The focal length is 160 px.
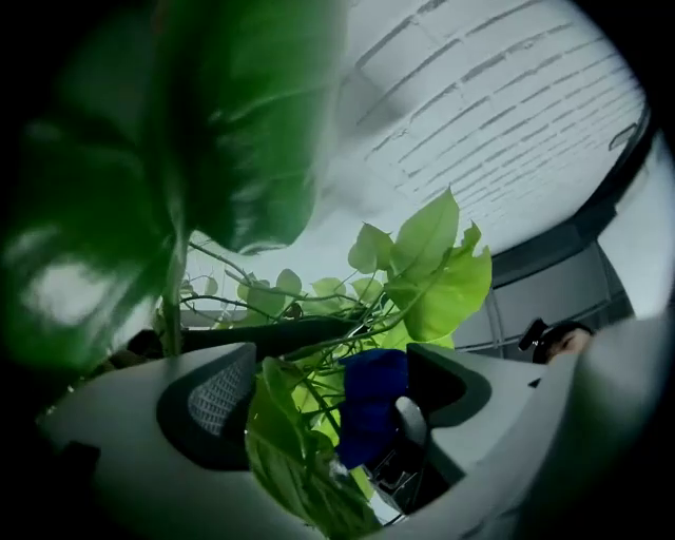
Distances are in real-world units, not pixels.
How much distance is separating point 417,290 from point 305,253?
51.8cm

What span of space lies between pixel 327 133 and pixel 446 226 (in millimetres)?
269

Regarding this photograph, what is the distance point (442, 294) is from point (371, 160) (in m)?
0.299

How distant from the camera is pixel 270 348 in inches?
9.72

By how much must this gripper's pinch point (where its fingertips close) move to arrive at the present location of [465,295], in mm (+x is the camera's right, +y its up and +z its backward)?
(161, 20, -62)

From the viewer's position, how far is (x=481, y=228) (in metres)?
0.700

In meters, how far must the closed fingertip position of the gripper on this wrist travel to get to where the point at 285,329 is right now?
0.211

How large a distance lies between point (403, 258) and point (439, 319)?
0.152 metres

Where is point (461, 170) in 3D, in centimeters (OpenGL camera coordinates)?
(34.8, 27.7, -33.0)

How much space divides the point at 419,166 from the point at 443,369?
16.66 inches

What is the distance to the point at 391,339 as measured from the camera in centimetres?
29.1

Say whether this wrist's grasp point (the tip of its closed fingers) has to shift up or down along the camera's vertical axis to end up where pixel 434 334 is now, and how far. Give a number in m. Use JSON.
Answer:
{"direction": "down", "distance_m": 0.032}

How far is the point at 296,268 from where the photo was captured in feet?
2.665

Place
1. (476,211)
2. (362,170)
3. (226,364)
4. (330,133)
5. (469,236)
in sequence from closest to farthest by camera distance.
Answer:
(226,364) → (469,236) → (330,133) → (362,170) → (476,211)

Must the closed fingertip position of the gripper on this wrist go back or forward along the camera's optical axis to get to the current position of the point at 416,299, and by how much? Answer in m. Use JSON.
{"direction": "forward", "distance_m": 0.113}

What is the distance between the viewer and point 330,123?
215 millimetres

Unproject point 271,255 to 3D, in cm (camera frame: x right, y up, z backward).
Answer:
(-26.2, 5.9, -62.6)

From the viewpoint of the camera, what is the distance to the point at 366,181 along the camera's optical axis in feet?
1.173

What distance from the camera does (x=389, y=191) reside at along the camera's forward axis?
399 mm

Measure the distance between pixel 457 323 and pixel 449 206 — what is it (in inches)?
8.57

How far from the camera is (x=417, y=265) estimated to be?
0.888ft

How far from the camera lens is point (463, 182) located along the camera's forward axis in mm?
376

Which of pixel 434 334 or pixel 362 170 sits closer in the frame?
pixel 434 334

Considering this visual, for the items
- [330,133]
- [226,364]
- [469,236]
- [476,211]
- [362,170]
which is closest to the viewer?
[226,364]

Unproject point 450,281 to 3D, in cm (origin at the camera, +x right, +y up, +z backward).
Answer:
(16.4, -1.5, -19.7)

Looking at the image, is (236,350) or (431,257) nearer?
(236,350)

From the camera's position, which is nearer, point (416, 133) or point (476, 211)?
point (416, 133)
